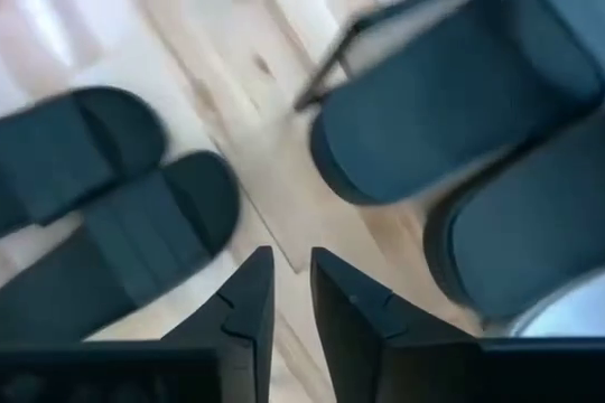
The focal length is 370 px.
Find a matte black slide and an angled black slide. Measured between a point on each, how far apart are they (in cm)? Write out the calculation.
Matte black slide: pixel (157, 228), depth ~ 30.7 cm
Angled black slide: pixel (72, 146), depth ~ 30.3 cm
Offset in the image plane ~ 9.8 cm
Depth offset = 30.7 - 30.3 = 0.4 cm
Straight-line distance = sqrt(offset in the image plane**2 + depth offset**2) = sqrt(9.8**2 + 0.4**2) = 9.8 cm
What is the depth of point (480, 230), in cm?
20.7
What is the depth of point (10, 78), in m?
0.36
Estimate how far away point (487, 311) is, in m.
0.20
